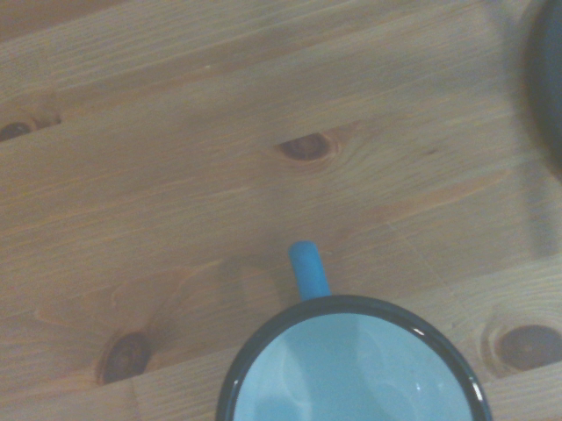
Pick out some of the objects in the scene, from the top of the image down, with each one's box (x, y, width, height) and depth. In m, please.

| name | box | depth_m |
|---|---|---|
| dark round object | [525, 0, 37, 168] | 0.264 |
| dark round object | [279, 133, 51, 28] | 0.273 |
| blue enamel mug | [215, 241, 277, 180] | 0.252 |
| dark round object | [215, 296, 277, 125] | 0.172 |
| dark round object | [497, 325, 65, 45] | 0.247 |
| dark round object | [102, 332, 49, 52] | 0.262 |

